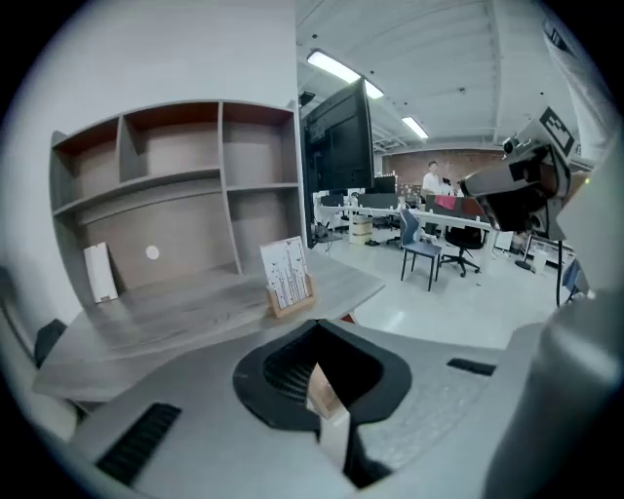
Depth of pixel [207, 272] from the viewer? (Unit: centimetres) I'd estimate 47.5 centimeters.
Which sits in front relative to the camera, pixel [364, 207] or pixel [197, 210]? Closer: pixel [197, 210]
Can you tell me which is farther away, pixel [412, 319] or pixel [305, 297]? Pixel [412, 319] is farther.
